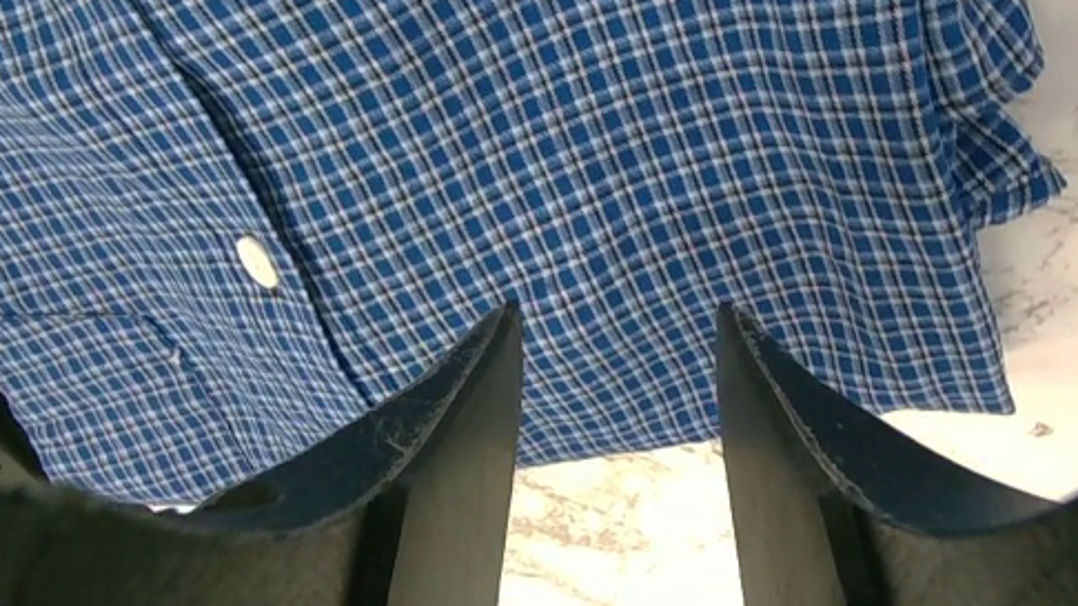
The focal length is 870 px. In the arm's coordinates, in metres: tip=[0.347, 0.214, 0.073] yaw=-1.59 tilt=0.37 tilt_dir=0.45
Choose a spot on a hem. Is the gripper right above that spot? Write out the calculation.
Hem: at (624, 436)
Going straight down, the gripper lands at: (652, 206)
Gap right in the picture ≈ -0.007 m
Gap up in the picture ≈ -0.071 m
Picture right, in the arm's axes = (cos(yaw), sin(yaw)) = (cos(-1.59), sin(-1.59)) = (-0.019, -1.000)
Picture up, in the arm's axes = (-sin(yaw), cos(yaw)) = (1.000, -0.019)
Move = gap right * picture right + gap up * picture up = -0.007 * (-0.019, -1.000) + (-0.071) * (1.000, -0.019) = (-0.071, 0.008) m
New position = tip + move = (0.347, 0.214) + (-0.071, 0.008) = (0.276, 0.222) m
Distance to move = sqrt((-0.071)^2 + 0.008^2) = 0.071 m
Lined up (within 0.02 m)? 0.071 >= 0.02, so no
